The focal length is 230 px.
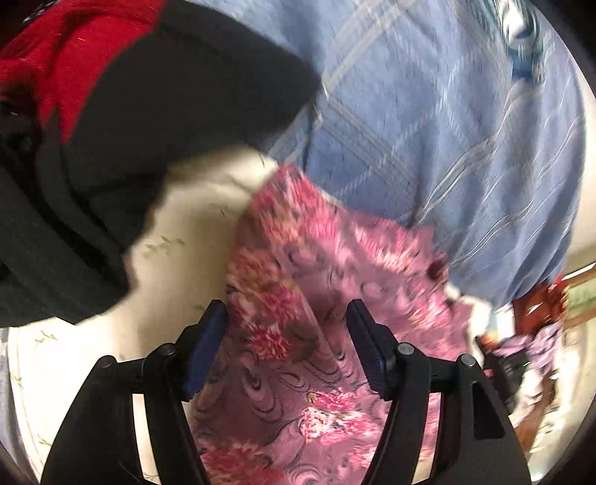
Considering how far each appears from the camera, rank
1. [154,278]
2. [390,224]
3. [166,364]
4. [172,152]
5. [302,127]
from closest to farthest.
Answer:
[166,364] < [172,152] < [154,278] < [302,127] < [390,224]

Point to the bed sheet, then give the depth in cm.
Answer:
(179,261), 12.4 cm

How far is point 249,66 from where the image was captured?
0.294 feet

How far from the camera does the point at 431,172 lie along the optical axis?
17.0 cm

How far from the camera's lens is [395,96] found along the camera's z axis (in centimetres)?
12.6

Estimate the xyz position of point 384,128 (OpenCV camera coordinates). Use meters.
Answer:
(0.071, -0.086, 0.145)

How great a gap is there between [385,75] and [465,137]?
0.10m

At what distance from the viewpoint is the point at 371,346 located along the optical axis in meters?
0.08

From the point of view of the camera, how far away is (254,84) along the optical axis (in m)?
0.10

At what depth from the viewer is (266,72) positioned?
0.313 ft

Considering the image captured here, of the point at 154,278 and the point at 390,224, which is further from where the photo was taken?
the point at 390,224

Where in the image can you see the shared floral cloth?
(298, 299)

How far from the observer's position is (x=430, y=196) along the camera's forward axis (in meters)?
0.19

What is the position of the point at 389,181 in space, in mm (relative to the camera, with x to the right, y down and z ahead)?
(86, -54, 178)

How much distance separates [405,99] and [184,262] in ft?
0.61

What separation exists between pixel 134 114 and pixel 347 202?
0.565ft

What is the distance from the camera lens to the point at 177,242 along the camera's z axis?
12.6cm

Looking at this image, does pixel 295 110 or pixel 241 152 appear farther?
pixel 241 152

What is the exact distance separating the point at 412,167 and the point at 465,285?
283 millimetres
